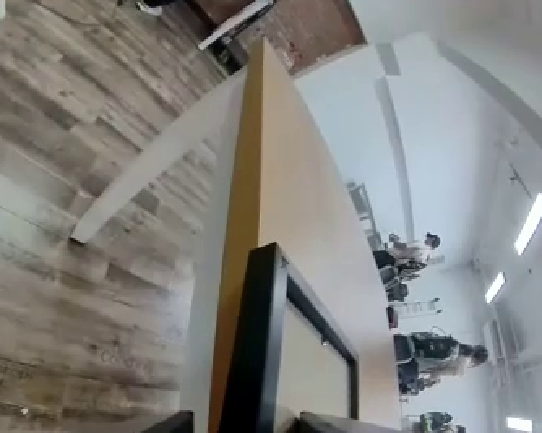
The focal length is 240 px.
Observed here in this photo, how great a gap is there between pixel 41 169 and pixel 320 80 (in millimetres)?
3356

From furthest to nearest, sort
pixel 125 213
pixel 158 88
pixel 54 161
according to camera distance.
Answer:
pixel 158 88 → pixel 125 213 → pixel 54 161

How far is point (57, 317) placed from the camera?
1.547ft

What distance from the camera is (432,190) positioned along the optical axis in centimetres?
439.6

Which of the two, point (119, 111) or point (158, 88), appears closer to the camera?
point (119, 111)

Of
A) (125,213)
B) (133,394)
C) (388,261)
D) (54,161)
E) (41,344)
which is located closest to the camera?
(41,344)

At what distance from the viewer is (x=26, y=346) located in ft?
1.198

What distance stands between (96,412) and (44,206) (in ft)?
2.065

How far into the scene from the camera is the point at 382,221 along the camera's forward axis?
522.8 centimetres

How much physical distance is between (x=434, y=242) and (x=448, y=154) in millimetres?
1523

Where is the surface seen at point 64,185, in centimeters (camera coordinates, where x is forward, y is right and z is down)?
(66.9, -66.2, -14.4)

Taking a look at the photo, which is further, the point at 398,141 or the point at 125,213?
the point at 398,141

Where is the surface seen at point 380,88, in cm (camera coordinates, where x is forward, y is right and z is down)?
(324.2, 145.4, -177.3)

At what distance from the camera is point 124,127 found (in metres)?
1.042

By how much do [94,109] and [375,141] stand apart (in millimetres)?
3844

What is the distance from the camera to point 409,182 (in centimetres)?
435.2

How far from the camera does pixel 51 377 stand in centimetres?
37.6

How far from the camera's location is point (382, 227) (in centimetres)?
539.8

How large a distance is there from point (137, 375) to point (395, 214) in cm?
541.4

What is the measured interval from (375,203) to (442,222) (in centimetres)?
169.3

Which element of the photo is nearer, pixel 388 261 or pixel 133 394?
pixel 133 394

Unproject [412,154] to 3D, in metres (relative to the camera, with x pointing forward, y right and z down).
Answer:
(3.927, 2.295, -1.096)

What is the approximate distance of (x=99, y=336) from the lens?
1.802ft
